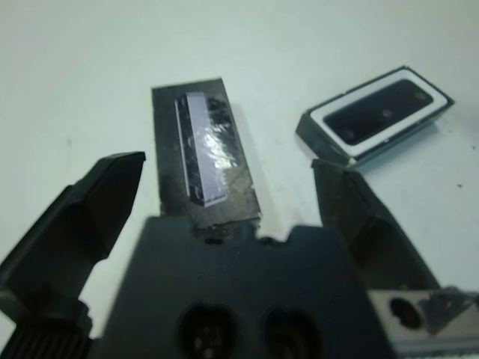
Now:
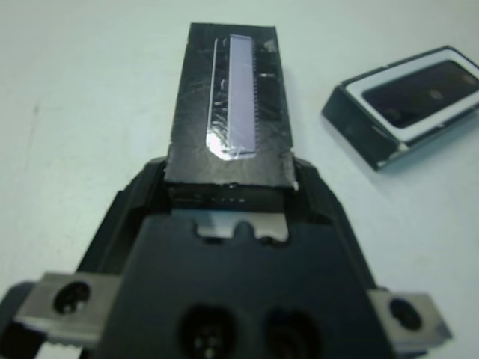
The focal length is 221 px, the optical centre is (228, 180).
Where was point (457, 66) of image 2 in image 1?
[411, 84]
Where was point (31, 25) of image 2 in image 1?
[53, 66]
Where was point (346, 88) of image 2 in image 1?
[311, 115]
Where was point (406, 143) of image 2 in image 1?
[355, 157]
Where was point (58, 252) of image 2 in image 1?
hidden
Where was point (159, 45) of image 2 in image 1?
[162, 81]
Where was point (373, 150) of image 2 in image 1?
[334, 163]
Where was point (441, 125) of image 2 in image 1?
[386, 140]
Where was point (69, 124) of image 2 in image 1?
[97, 154]
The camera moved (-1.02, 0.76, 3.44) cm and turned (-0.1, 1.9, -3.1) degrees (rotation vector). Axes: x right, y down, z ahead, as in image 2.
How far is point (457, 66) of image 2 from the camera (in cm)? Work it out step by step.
In image 1: (411, 84)
Lens distortion: too large to triangulate
Depth ≈ 13.5 cm
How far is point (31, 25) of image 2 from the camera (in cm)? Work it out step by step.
In image 1: (53, 66)
Lens distortion: too large to triangulate
Depth ≈ 18.4 cm
